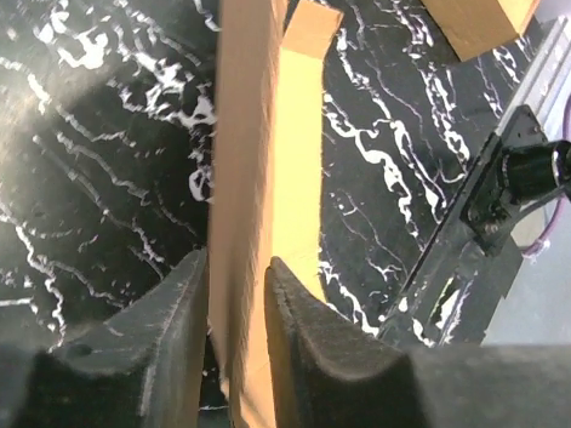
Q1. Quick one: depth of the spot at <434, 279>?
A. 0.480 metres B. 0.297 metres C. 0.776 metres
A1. A

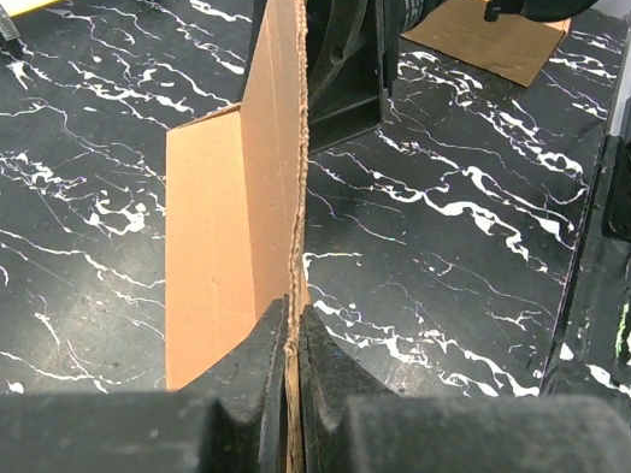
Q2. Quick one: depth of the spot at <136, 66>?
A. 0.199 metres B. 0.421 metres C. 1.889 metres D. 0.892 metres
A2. B

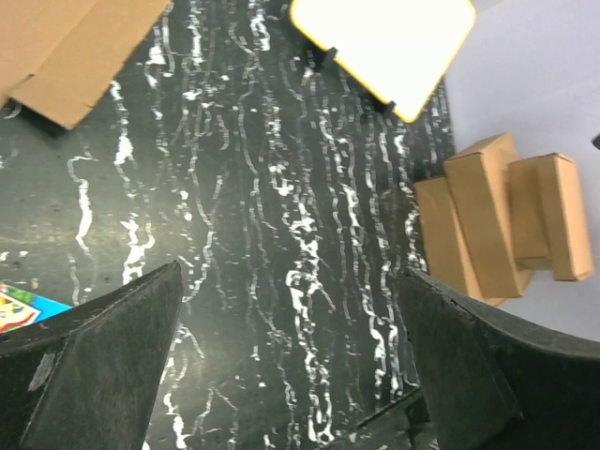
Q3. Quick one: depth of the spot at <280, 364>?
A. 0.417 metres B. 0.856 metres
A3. A

